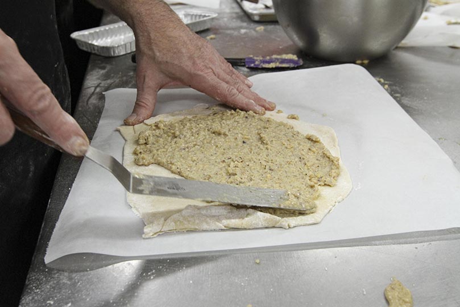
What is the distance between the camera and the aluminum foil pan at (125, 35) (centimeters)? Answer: It's 100.9 cm away.
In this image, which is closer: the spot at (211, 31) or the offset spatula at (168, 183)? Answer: The offset spatula at (168, 183), I think.
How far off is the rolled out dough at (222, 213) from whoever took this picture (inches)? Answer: It's about 24.8 in away.
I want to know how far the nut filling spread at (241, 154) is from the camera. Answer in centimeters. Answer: 69.4 cm.
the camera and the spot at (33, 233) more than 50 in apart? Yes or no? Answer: no
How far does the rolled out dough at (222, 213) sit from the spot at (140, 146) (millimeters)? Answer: I get 147 mm.
